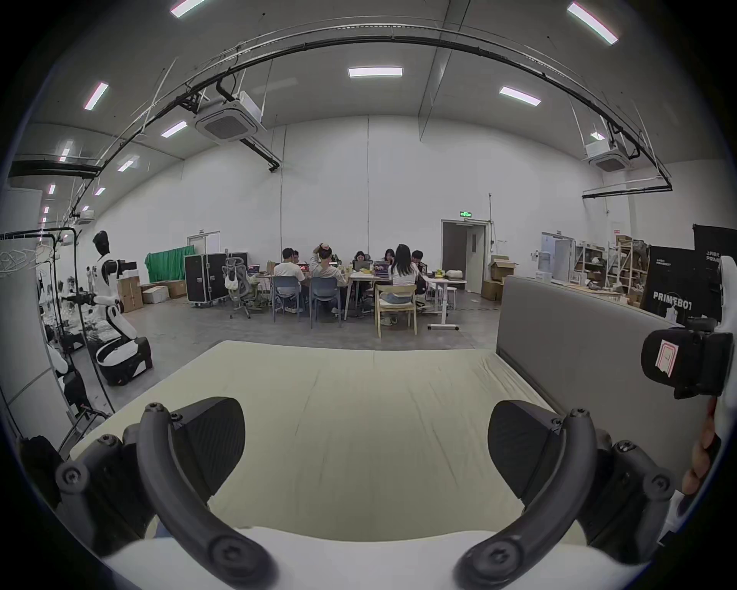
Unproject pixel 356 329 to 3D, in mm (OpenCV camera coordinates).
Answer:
(-192, 510, 3293)

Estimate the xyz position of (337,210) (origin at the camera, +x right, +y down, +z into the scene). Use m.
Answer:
(-0.858, -2.396, 5.770)

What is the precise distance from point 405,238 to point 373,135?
3318 mm

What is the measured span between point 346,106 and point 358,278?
5274 millimetres

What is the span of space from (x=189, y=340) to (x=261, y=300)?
6.207 ft

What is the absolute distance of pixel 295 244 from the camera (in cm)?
600.3

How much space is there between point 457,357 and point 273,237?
621.9 centimetres

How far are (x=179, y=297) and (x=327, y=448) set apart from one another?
7945 mm

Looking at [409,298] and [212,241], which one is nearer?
[409,298]

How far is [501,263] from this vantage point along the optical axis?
5.25 metres

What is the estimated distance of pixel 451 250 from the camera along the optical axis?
6.45m

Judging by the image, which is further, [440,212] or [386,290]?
[440,212]

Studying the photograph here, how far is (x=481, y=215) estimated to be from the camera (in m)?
5.59

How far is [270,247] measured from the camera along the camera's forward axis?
6.05m

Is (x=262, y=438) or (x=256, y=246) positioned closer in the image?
(x=262, y=438)

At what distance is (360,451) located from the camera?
592 millimetres

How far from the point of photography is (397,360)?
125.0cm

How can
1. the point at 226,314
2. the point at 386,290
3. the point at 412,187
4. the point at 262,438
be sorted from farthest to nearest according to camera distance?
the point at 412,187
the point at 226,314
the point at 386,290
the point at 262,438

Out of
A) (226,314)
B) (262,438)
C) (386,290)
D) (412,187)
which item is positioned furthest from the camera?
(412,187)

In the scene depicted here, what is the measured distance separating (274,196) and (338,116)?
3.19 m

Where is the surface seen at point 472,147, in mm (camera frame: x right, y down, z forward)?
(3179, -4542, 5169)

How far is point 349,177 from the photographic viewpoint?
5.58 m

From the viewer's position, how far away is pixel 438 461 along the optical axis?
0.53 meters
